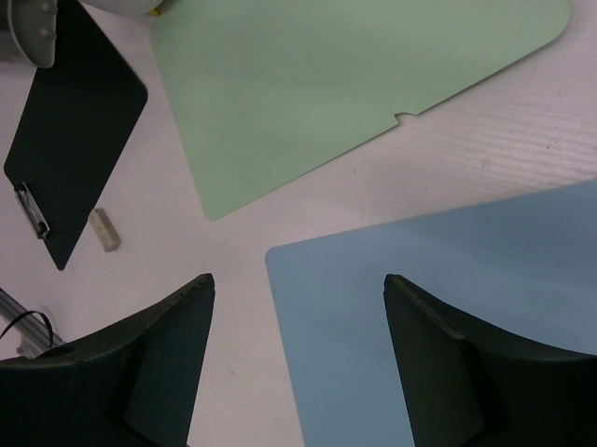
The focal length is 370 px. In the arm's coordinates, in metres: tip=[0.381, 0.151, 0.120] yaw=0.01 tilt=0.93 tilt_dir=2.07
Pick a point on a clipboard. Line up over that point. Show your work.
Clipboard: pixel (86, 101)
Where the gripper would land: (398, 250)
Gap right in the picture ≈ -0.386 m
Gap up in the picture ≈ 0.163 m
Picture right, in the arm's axes = (cos(yaw), sin(yaw)) = (cos(0.01), sin(0.01)) = (1.000, 0.010)
Picture up, in the arm's axes = (-sin(yaw), cos(yaw)) = (-0.010, 1.000)
Move = gap right × picture right + gap up × picture up = -0.386 × (1.000, 0.010) + 0.163 × (-0.010, 1.000) = (-0.388, 0.159) m
Goal = tip + move = (0.381, 0.151) + (-0.388, 0.159) = (-0.007, 0.310) m
Distance to move = √((-0.388)² + 0.159²) = 0.419 m
Lined up before moving (within 0.02 m)? 0.419 ≥ 0.02, so no
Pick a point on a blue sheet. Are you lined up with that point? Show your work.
Blue sheet: pixel (513, 261)
Where the gripper would land: (398, 250)
Gap right in the picture ≈ 0.072 m
Gap up in the picture ≈ -0.004 m
Picture right, in the arm's axes = (cos(yaw), sin(yaw)) = (cos(0.01), sin(0.01)) = (1.000, 0.010)
Picture up, in the arm's axes = (-sin(yaw), cos(yaw)) = (-0.010, 1.000)
Move = gap right × picture right + gap up × picture up = 0.072 × (1.000, 0.010) + (-0.004) × (-0.010, 1.000) = (0.072, -0.003) m
Goal = tip + move = (0.381, 0.151) + (0.072, -0.003) = (0.453, 0.148) m
Distance to move = √(0.072² + (-0.003)²) = 0.072 m
Lined up (within 0.02 m)? 0.072 ≥ 0.02, so no
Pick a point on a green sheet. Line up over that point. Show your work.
Green sheet: pixel (278, 84)
Where the gripper would land: (398, 250)
Gap right in the picture ≈ -0.098 m
Gap up in the picture ≈ 0.132 m
Picture right, in the arm's axes = (cos(yaw), sin(yaw)) = (cos(0.01), sin(0.01)) = (1.000, 0.010)
Picture up, in the arm's axes = (-sin(yaw), cos(yaw)) = (-0.010, 1.000)
Move = gap right × picture right + gap up × picture up = -0.098 × (1.000, 0.010) + 0.132 × (-0.010, 1.000) = (-0.099, 0.131) m
Goal = tip + move = (0.381, 0.151) + (-0.099, 0.131) = (0.282, 0.282) m
Distance to move = √((-0.099)² + 0.131²) = 0.164 m
Lined up before moving (within 0.02 m)? 0.164 ≥ 0.02, so no
